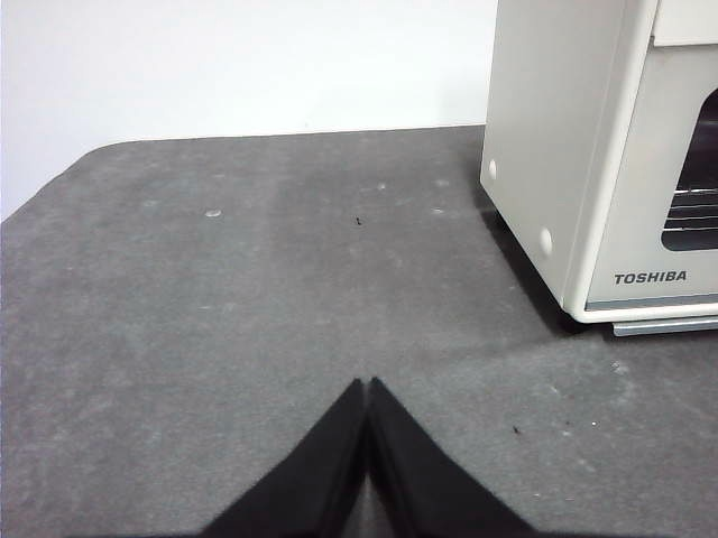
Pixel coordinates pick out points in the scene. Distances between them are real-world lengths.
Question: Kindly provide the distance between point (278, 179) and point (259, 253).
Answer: around 16.6 cm

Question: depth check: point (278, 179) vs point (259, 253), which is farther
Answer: point (278, 179)

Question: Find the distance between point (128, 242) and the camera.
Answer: around 45.3 cm

